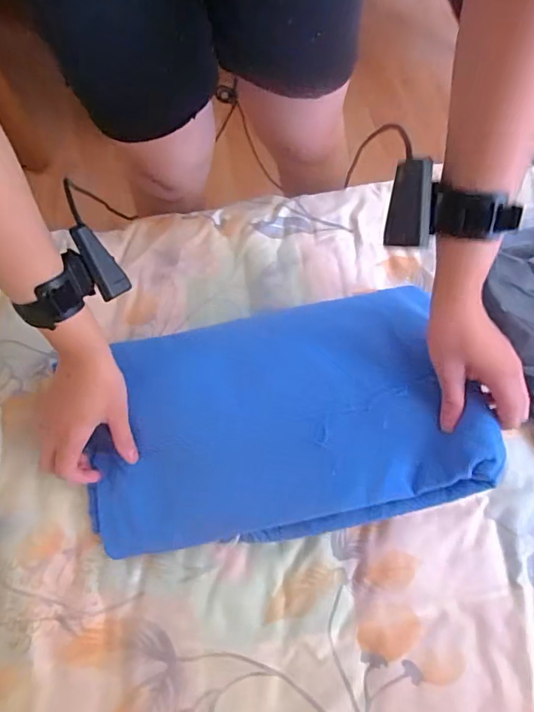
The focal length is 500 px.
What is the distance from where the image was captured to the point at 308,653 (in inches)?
19.22

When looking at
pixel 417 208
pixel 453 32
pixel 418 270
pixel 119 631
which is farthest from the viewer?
pixel 453 32

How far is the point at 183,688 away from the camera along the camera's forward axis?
1.569 feet

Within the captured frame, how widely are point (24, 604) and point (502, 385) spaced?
1.622ft

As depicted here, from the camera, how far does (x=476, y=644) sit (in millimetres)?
488

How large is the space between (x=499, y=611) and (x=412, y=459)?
19.9cm

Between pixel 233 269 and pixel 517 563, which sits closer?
pixel 517 563

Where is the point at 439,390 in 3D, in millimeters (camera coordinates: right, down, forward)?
(154, 31, 448)

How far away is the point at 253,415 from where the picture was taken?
0.504 metres

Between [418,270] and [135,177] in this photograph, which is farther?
[135,177]

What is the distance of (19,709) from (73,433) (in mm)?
263

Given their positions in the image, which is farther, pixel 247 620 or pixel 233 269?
pixel 233 269

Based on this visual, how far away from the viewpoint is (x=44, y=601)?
0.501 metres

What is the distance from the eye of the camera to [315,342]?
0.511 meters

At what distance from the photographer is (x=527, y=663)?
0.485 m

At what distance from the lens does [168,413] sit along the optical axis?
20.83 inches

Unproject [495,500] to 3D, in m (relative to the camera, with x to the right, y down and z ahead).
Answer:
(0.236, 0.150, 0.518)

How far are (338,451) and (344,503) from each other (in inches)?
1.78

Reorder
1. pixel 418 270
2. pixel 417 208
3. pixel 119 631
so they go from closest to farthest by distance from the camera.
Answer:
pixel 417 208, pixel 119 631, pixel 418 270

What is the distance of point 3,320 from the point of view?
2.034 ft

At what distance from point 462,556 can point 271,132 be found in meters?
0.607

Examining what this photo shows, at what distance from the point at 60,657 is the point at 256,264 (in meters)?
0.476

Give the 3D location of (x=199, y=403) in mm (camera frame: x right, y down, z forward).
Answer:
(-71, 49, 527)
